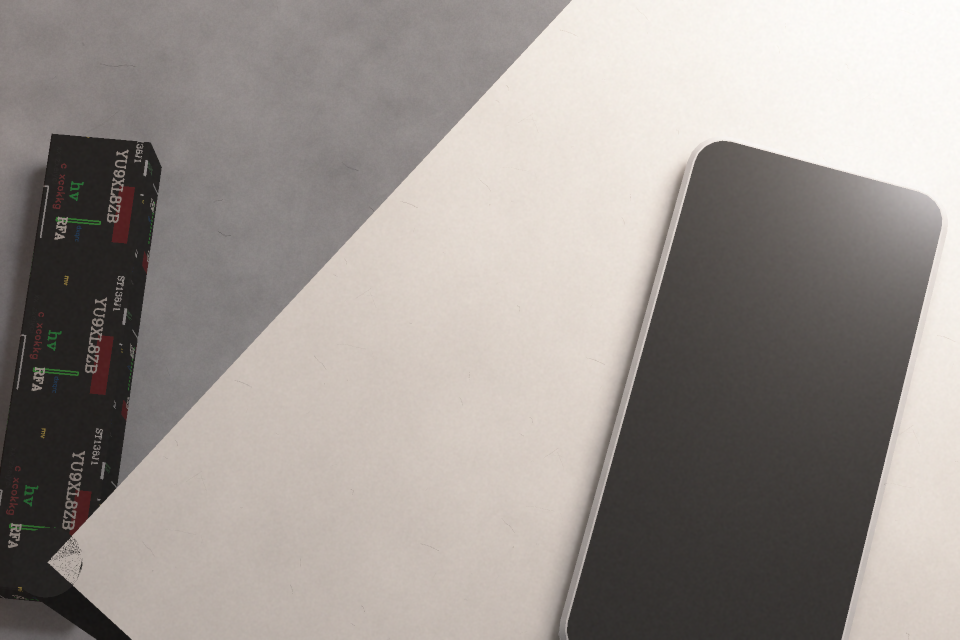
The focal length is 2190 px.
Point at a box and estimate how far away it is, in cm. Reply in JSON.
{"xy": [77, 339], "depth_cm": 94.8}
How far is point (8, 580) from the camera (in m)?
0.921
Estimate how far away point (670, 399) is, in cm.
60.0
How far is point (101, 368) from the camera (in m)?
0.945
